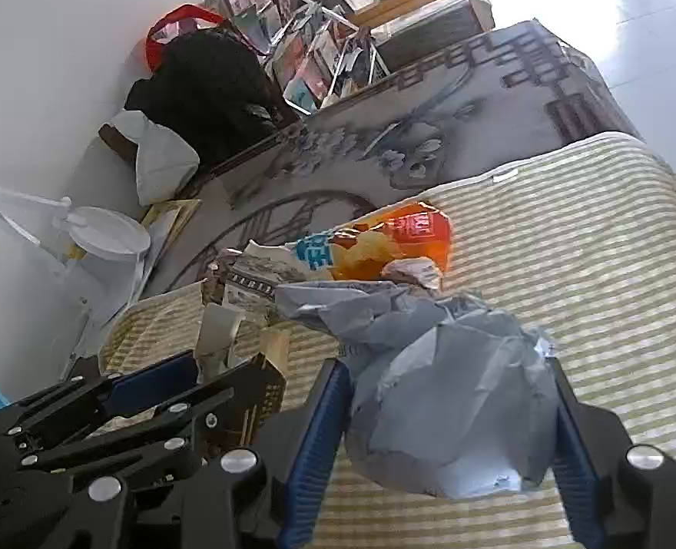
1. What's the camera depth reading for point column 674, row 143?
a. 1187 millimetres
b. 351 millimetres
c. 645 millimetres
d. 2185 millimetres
a. 1187 millimetres
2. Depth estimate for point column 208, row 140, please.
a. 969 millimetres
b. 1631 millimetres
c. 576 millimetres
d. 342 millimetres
a. 969 millimetres
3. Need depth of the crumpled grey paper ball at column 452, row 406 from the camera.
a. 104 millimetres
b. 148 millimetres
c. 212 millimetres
a. 104 millimetres
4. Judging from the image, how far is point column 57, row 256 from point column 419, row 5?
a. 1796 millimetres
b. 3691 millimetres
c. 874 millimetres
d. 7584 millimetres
a. 1796 millimetres
